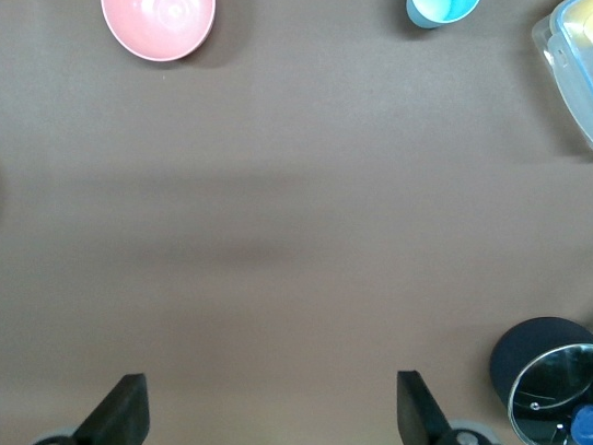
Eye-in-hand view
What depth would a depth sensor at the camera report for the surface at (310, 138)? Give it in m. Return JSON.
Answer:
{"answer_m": 0.564}
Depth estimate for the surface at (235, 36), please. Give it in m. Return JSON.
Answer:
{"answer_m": 0.542}
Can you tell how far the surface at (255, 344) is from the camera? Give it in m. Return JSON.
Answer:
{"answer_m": 0.641}
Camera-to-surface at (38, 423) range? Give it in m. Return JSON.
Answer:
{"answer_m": 0.706}
